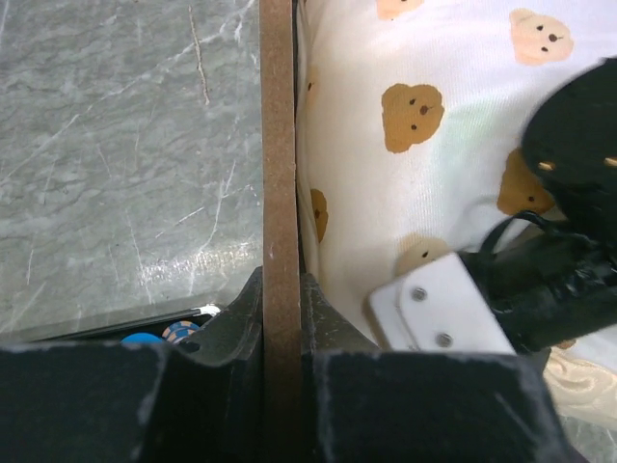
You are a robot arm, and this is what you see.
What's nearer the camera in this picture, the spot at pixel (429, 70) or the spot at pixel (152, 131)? the spot at pixel (429, 70)
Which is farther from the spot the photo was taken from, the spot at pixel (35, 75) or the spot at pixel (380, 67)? the spot at pixel (35, 75)
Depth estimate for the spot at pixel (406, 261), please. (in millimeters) 185 millimetres
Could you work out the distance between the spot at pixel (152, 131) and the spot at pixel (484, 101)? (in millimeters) 289 millimetres
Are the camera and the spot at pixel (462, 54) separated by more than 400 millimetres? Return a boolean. false
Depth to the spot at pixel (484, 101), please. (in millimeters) 189 millimetres
